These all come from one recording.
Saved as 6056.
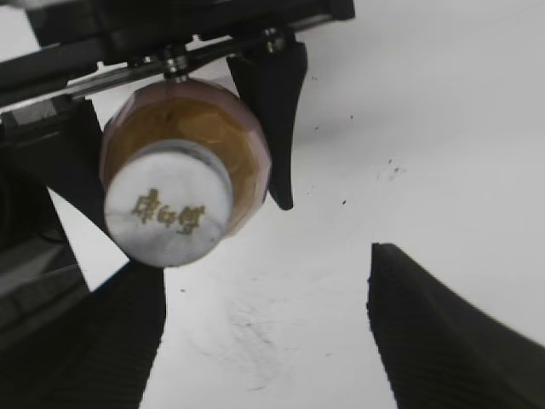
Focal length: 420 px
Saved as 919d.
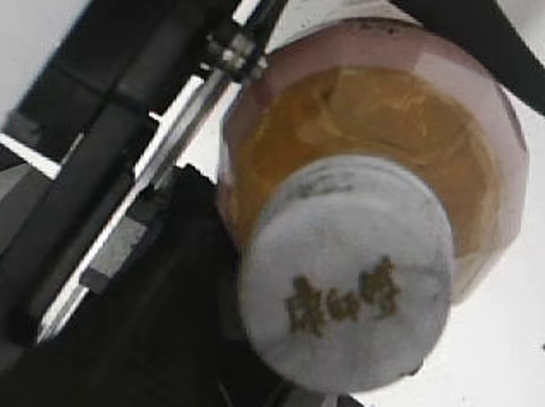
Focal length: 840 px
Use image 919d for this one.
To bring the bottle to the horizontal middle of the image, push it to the left.
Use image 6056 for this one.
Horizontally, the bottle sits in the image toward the left.
